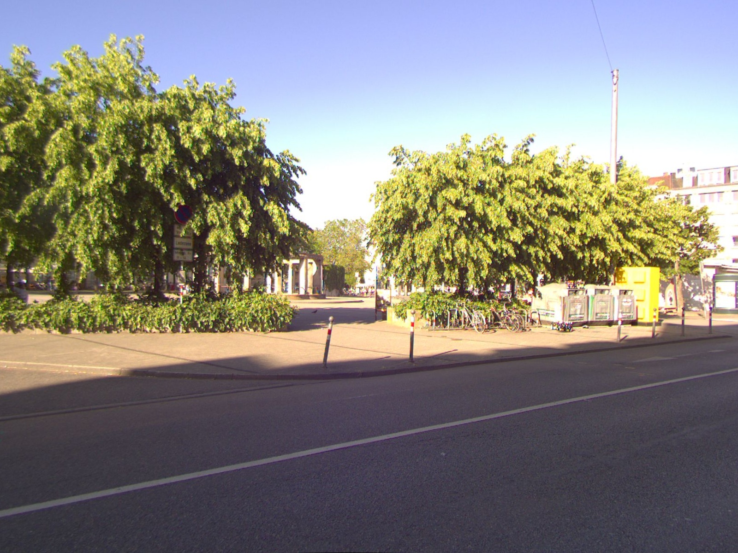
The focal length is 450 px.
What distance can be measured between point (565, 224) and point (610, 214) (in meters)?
3.52

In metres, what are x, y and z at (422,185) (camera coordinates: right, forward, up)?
(1.80, 15.55, 2.98)

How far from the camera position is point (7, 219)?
1114 centimetres

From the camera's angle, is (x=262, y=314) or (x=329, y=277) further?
(x=329, y=277)

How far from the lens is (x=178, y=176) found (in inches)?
492

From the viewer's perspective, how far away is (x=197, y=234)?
1424 centimetres

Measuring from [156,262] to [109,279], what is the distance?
2.93m

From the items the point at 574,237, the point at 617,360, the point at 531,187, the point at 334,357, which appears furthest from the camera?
the point at 574,237

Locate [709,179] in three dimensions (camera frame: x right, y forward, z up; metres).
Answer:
(50.75, 70.30, 13.91)

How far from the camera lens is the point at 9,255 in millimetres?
12312

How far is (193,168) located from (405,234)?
756cm

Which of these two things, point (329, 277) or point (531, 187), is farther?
point (329, 277)

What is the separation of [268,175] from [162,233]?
3.59 metres

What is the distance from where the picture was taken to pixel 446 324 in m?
15.9

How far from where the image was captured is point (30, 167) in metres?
11.7

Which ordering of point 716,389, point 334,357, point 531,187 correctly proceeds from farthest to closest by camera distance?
point 531,187, point 334,357, point 716,389

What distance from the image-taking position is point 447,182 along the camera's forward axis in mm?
16093

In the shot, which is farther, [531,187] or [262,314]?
[531,187]

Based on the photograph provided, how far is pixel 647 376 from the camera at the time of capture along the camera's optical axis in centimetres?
797

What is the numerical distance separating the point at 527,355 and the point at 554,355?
59 cm

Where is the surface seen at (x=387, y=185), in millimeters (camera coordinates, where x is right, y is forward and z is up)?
(682, 17344, 3324)

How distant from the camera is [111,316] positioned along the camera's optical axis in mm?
12700

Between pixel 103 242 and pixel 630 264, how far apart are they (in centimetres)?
2048
